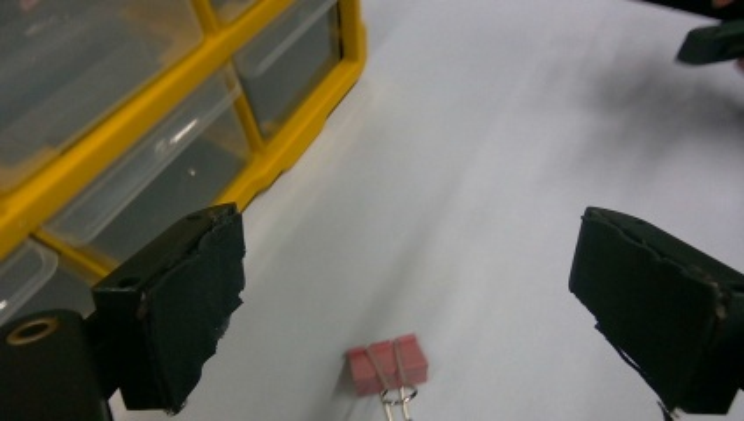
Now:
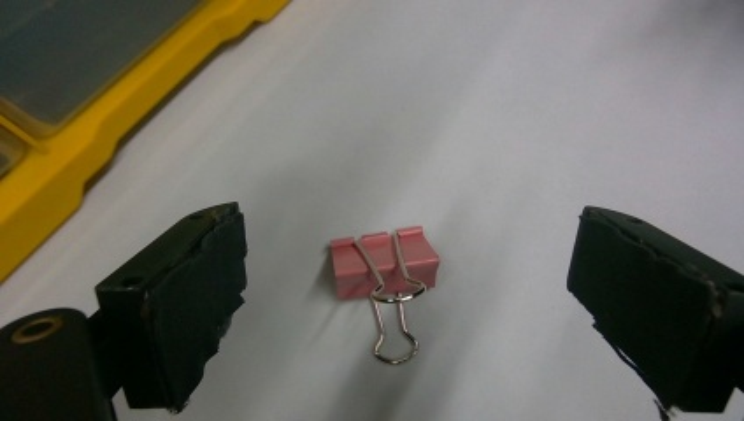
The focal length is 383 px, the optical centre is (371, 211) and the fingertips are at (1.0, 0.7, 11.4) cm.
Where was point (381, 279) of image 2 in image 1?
[386, 381]
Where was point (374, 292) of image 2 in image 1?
[382, 394]
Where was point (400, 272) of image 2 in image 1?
[400, 376]
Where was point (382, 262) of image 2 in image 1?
[386, 366]
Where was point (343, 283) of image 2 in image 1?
[358, 384]
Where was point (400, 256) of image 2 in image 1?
[399, 362]
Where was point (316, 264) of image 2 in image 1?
[337, 368]
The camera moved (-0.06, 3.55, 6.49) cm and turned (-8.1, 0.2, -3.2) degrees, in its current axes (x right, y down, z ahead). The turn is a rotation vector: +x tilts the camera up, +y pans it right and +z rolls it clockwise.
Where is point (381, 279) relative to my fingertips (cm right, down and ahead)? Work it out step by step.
Match in image 1: (386, 381)
Lens distortion: small
With the camera's turn undone = (386, 381) rotated by (8.1, -0.2, 3.2) degrees = (376, 320)
Shift in y = 320 - 279 = 41 px
Pixels from centre = 320 - 211 = 109 px
Depth = (focal length * move down - pixels from centre * move ahead) / shift = (383 * 3.55 - 109 * 6.49) / 41 = (1359.65 - 707.41) / 41 = 652.24 / 41 = 15.9 cm
Right of the camera = (x - centre x) * depth / focal length = (381 - 371) * 15.9 / 383 = 0.4 cm
Down from the camera = (y - centre y) * depth / focal length = (279 - 211) * 15.9 / 383 = 2.8 cm
Offset = (right, down, depth) - fingertips = (0.4, 2.8, 15.9) - (1.0, 0.7, 11.4) = (-0.6, 2.1, 4.5) cm
Would the fingertips close on that exact spot? no
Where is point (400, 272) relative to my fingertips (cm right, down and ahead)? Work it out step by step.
Match in image 1: (400, 376)
Lens distortion: small
With the camera's turn undone = (400, 376) rotated by (8.1, -0.2, 3.2) degrees = (390, 316)
Shift in y = 316 - 272 = 44 px
Pixels from centre = 316 - 211 = 105 px
Depth = (focal length * move down - pixels from centre * move ahead) / shift = (383 * 3.55 - 105 * 6.49) / 44 = (1359.65 - 681.45) / 44 = 678.2 / 44 = 15.4 cm
Right of the camera = (x - centre x) * depth / focal length = (400 - 371) * 15.4 / 383 = 1.2 cm
Down from the camera = (y - centre y) * depth / focal length = (272 - 211) * 15.4 / 383 = 2.5 cm
Offset = (right, down, depth) - fingertips = (1.2, 2.5, 15.4) - (1.0, 0.7, 11.4) = (0.2, 1.8, 4.0) cm
Would the fingertips close on that exact spot? no
